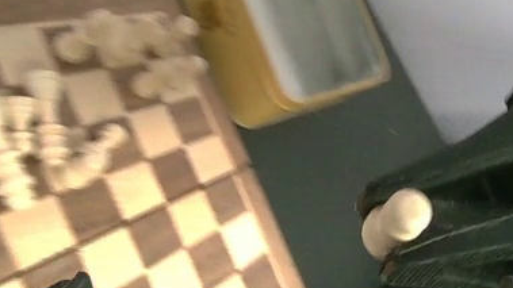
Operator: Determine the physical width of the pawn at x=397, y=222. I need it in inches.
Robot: 0.4 inches
